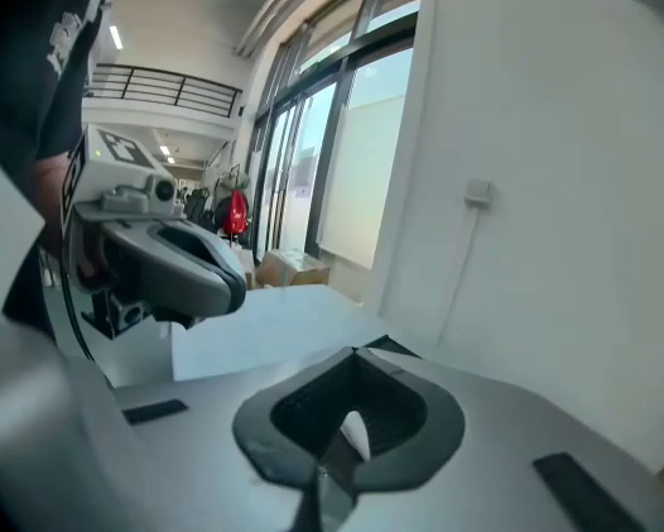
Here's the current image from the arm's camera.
### Depth of pixel (217, 220) minus depth of pixel (275, 180)? Use cm. Just the number.
35.2

### Is it pixel (472, 358) or pixel (529, 298) that's farther from the camera?
pixel (472, 358)

### Give the depth of pixel (437, 87) relative to the camera. Use cm. Just the number.
53.0

### Does pixel (264, 129) sit beyond the 100 centimeters mark from the camera?
yes

### Checking: how far is pixel (403, 178) from my camera right now? Use cm. Just the number.
69.6

### Distance between pixel (472, 358) and pixel (437, 87) please
Use cm. Just the number.
109.2

